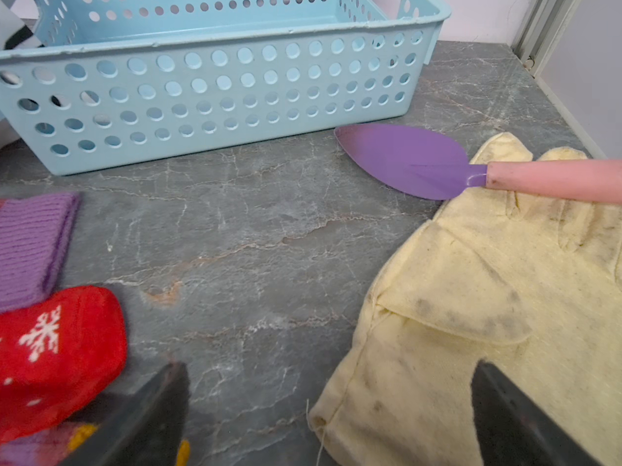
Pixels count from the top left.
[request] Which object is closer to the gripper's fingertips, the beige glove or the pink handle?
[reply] The beige glove
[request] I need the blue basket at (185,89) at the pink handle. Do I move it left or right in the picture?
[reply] Right
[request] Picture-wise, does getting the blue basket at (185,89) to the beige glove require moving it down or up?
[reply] Down
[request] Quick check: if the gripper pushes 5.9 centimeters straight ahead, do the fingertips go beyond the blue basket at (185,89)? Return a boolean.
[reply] False
